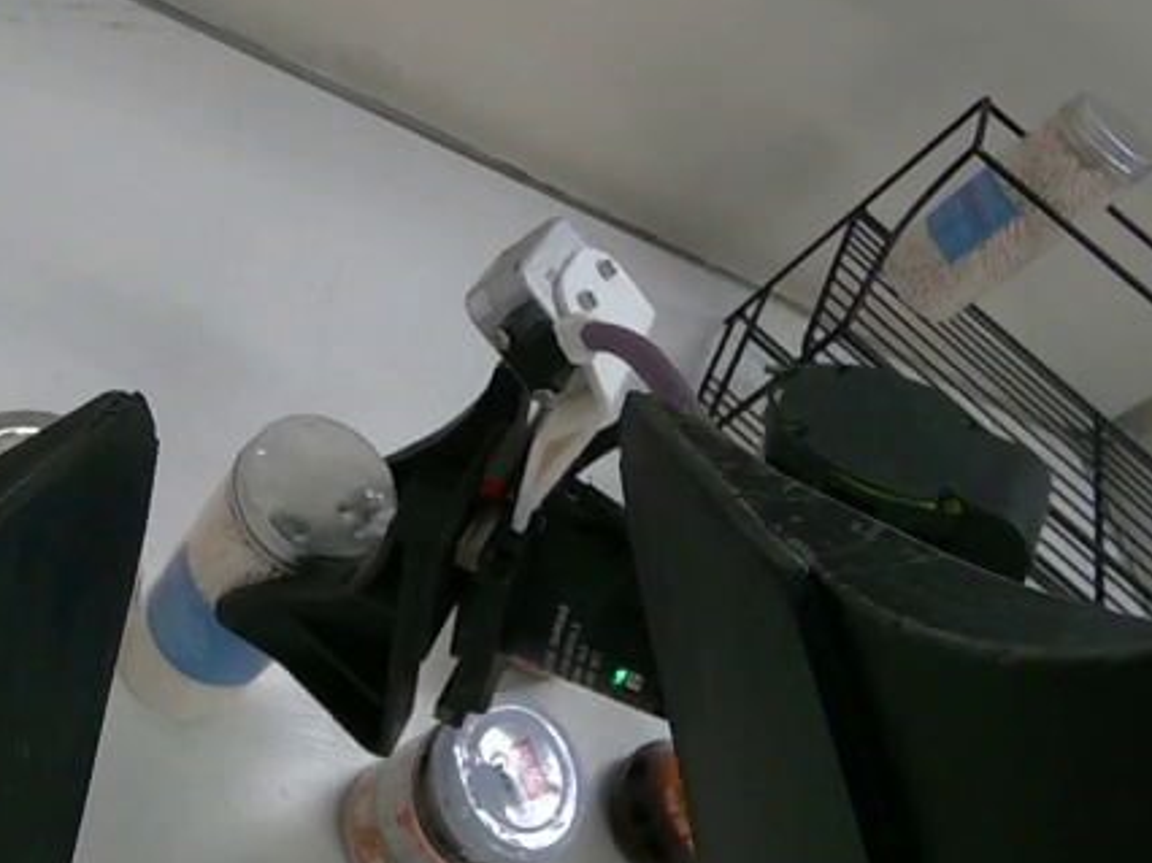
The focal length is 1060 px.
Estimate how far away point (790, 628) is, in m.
0.078
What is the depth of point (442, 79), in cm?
75.9
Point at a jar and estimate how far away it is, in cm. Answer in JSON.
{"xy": [1083, 158], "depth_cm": 56.5}
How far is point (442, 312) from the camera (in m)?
0.660
